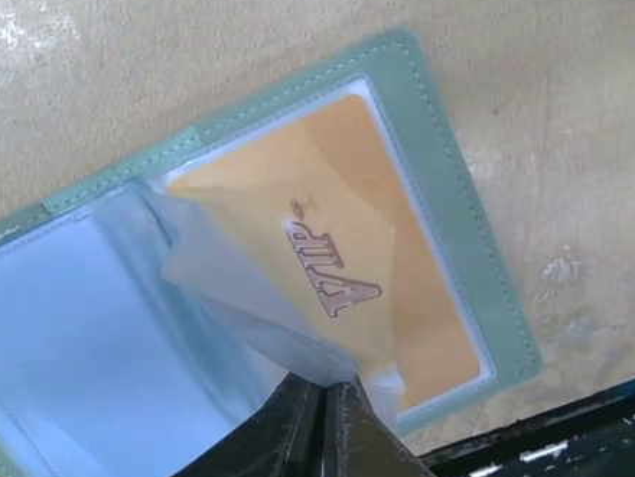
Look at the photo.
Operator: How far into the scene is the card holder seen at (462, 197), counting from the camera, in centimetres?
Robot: About 18.2 cm.
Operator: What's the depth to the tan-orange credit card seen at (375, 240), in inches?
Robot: 7.1 in, roughly.
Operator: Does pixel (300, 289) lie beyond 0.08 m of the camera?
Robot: Yep
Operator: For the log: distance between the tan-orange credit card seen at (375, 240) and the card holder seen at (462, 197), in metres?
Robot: It comes to 0.029 m.
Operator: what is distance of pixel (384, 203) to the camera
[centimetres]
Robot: 17.7 cm, roughly.
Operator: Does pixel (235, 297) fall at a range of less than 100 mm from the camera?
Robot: Nope
